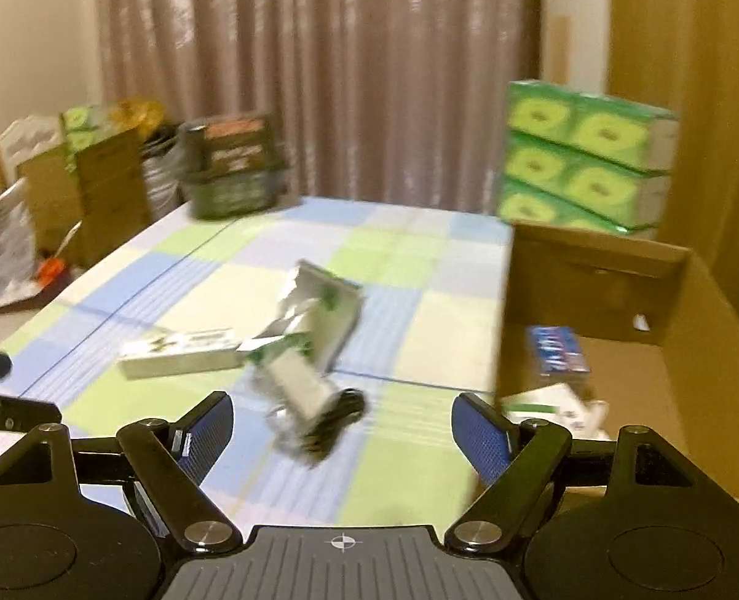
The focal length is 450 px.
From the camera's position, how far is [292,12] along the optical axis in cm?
137.2

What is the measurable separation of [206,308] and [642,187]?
0.591 meters

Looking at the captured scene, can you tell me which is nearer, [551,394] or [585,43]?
[551,394]

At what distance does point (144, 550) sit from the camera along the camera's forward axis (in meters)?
0.050

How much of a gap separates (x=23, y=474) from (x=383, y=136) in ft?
5.559

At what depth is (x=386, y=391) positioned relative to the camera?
17.13 inches

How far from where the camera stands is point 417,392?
0.436 metres

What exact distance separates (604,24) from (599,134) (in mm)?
256

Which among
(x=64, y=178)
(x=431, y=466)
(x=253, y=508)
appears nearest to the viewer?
(x=253, y=508)

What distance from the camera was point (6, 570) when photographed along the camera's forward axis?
37 millimetres

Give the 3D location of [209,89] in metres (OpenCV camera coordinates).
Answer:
(-0.626, -0.839, 1.624)

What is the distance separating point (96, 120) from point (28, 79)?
22.17 inches

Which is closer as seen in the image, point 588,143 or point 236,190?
point 588,143

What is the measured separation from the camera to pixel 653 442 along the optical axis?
0.257 ft

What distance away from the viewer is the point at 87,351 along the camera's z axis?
1.539 ft

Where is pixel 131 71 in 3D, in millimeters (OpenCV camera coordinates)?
(-1038, -1009, 1658)

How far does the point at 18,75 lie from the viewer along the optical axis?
4.301 feet

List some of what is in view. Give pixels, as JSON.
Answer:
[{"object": "wooden door", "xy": [713, 68]}]
